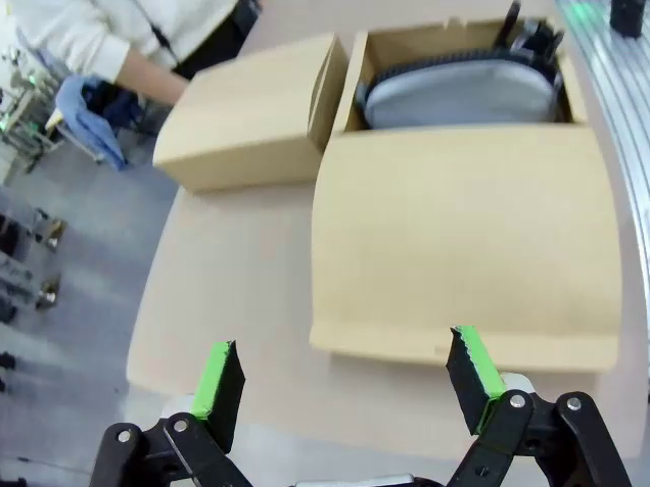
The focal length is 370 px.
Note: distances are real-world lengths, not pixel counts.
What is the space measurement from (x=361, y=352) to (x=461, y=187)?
0.15 meters

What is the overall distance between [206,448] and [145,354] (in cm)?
42.3

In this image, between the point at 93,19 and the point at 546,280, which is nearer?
the point at 546,280

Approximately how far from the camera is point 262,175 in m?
0.45

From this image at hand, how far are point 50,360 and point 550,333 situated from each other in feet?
8.04

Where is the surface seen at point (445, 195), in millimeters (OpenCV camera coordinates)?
(92, -37, 274)

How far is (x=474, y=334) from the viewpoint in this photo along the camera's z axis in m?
0.12

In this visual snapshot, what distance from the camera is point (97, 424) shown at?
1.42 m

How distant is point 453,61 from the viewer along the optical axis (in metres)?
0.32

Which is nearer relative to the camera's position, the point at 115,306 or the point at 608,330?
the point at 608,330

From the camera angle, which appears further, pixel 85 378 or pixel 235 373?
pixel 85 378

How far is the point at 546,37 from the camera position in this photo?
29.9 centimetres

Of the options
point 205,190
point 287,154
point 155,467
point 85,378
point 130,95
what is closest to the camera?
point 155,467

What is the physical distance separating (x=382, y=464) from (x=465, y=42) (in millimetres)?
471

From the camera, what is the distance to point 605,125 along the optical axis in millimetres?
320

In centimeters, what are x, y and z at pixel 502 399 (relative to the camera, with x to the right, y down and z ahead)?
(5.0, 4.4, 9.0)

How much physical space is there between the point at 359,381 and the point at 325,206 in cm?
16.0

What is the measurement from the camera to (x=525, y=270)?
0.23 m

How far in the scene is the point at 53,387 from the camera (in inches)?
64.23

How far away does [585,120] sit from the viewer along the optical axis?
0.820 feet

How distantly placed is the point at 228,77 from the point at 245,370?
1.252 ft

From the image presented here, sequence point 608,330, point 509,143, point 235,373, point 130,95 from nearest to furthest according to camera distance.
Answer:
point 235,373
point 608,330
point 509,143
point 130,95

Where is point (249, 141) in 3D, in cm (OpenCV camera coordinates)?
(-8.2, -11.1, 38.8)
